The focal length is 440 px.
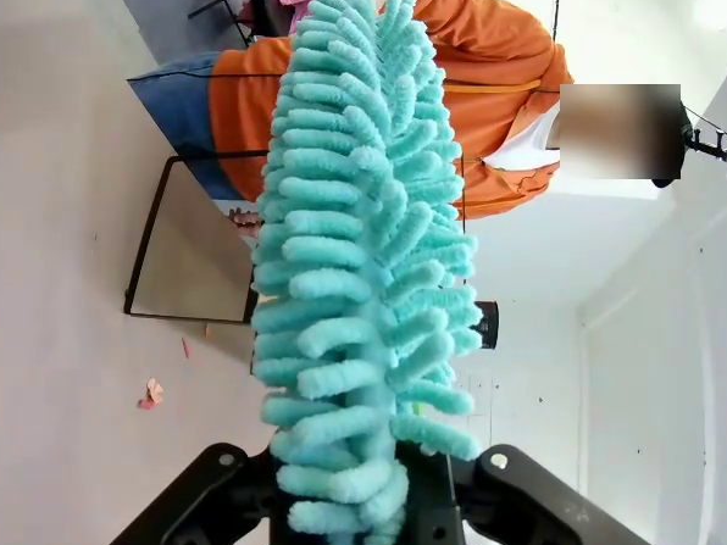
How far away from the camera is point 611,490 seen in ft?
8.174

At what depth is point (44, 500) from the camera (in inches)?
11.02

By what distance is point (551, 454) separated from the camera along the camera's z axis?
3.135 m

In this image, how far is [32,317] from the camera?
0.298 m

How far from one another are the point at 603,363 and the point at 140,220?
356.1 cm

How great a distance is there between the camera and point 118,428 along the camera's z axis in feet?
1.341

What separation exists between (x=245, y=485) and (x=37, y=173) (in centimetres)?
35.2

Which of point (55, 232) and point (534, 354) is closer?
point (55, 232)

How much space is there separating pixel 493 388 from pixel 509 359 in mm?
296

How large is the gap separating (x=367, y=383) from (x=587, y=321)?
4009 mm

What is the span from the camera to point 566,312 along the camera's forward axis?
3703 millimetres

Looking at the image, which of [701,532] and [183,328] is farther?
[701,532]

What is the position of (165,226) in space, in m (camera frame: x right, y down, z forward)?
(-0.248, -0.060, 0.511)

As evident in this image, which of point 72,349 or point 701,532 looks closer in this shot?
point 72,349

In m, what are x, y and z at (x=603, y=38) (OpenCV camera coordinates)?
(1.209, -1.201, 1.783)

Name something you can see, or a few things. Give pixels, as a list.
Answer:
- turquoise chenille duster (361, 256)

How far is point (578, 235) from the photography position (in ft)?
9.608

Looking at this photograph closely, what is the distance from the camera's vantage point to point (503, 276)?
3.516 m
